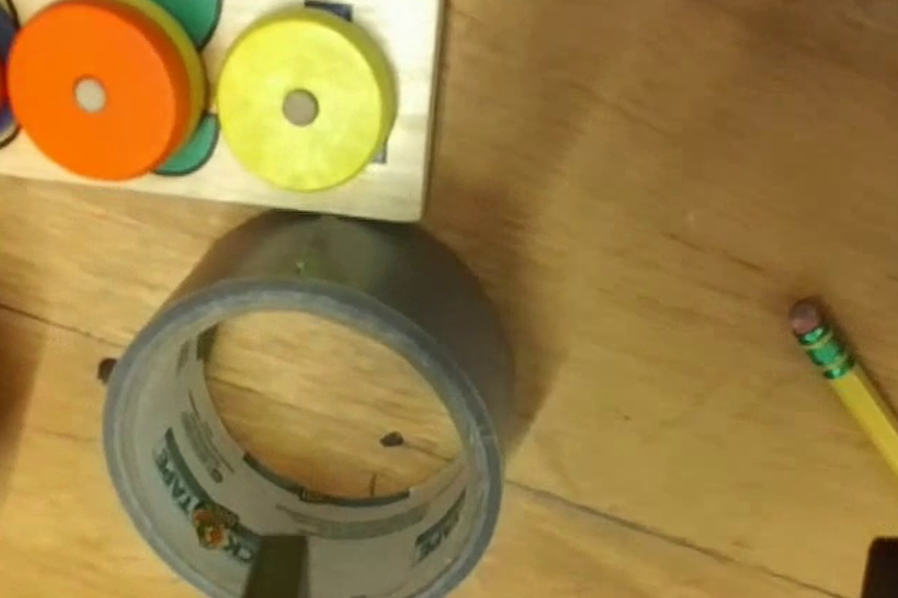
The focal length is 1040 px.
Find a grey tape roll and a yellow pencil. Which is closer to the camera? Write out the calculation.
Grey tape roll: pixel (372, 277), depth ≈ 21.5 cm
Yellow pencil: pixel (849, 382), depth ≈ 24.2 cm
Compare the depths: 21.5 < 24.2
Closer: grey tape roll
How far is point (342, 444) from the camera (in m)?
0.28
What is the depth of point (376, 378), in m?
0.27
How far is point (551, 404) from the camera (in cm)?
26.5
